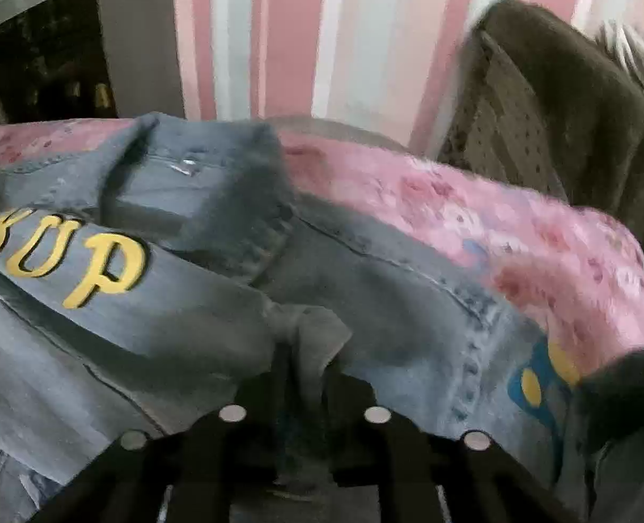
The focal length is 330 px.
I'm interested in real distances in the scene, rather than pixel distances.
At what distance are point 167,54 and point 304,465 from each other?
799 mm

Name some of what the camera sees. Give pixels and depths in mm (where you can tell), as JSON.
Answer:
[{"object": "brown covered chair", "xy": [594, 141]}, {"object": "jacket", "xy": [100, 321], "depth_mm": 118}]

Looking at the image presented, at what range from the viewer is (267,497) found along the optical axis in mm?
91

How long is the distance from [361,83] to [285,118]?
0.674 ft

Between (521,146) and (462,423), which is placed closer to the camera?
(462,423)

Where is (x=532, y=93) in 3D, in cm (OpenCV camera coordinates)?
(28.9, -22.7, 33.2)

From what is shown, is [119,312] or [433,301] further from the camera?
[433,301]

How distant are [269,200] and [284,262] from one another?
0.042 m

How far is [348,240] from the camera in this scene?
0.569ft

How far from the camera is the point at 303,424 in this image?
107mm

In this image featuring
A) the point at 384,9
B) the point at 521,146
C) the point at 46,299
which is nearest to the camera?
the point at 46,299

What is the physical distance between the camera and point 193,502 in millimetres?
45

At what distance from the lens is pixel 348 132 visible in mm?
726

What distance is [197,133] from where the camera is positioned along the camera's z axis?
229mm

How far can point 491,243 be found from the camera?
0.215 meters

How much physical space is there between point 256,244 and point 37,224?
0.139 m

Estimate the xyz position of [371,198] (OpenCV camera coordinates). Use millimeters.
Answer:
(36, -45, 230)

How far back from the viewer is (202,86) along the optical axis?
68.4 cm
